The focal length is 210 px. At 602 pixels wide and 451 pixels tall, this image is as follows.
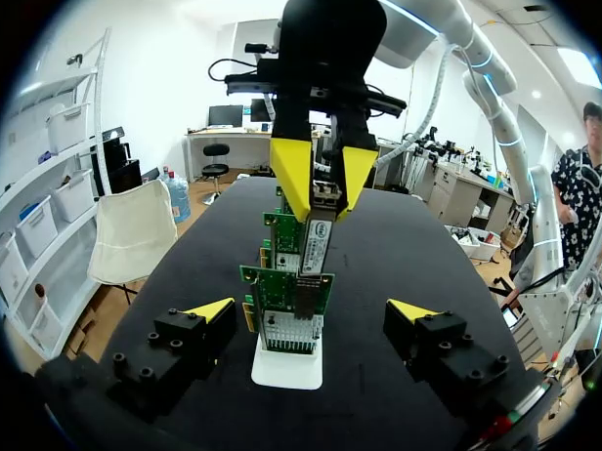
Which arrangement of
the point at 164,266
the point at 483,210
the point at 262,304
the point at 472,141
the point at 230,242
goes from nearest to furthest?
the point at 262,304 → the point at 164,266 → the point at 230,242 → the point at 483,210 → the point at 472,141

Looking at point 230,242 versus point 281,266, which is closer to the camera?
point 281,266

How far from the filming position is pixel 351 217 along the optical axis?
1.721 ft

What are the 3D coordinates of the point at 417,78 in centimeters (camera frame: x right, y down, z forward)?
(167.9, -217.4, 207.2)

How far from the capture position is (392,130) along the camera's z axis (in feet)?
8.356

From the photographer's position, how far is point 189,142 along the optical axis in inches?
92.82

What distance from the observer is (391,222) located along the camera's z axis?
52.0 cm

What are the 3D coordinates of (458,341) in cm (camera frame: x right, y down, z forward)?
(6.1, 4.5, 5.3)

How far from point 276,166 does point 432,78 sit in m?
3.476

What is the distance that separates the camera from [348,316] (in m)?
0.270

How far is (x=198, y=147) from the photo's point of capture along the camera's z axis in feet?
8.504

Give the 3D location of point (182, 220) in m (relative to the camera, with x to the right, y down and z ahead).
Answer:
(-1.182, -0.055, 1.804)

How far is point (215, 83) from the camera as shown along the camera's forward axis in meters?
2.485

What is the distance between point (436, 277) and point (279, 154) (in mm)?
391

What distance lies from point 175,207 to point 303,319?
6.582 ft

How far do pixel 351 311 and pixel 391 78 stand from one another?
318.0 cm

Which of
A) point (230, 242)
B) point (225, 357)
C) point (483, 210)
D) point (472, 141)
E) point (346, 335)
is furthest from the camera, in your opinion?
point (472, 141)

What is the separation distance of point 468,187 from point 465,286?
1.765 m

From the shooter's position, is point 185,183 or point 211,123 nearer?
point 185,183

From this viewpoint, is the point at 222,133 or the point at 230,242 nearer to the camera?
the point at 230,242

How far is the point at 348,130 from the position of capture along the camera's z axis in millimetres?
138

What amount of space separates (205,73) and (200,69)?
5.93 inches

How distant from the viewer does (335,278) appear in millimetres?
336
